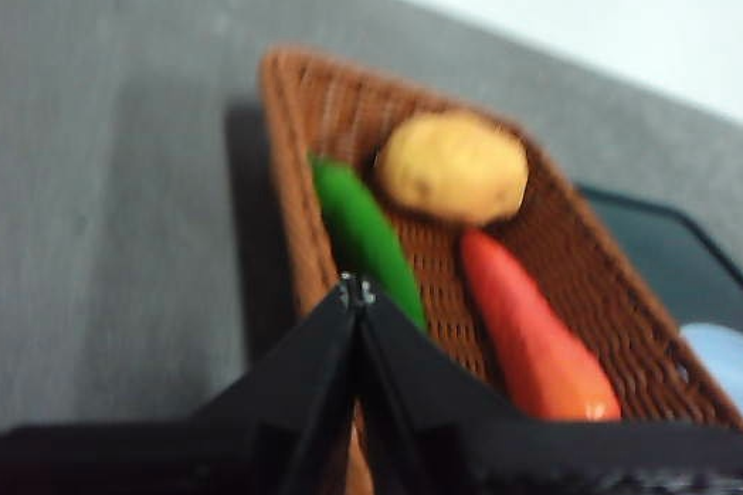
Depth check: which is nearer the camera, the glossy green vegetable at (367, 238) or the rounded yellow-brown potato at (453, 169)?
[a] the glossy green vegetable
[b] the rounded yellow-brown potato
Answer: a
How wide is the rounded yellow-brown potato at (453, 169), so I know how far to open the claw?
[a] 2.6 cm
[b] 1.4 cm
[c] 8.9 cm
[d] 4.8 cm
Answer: c
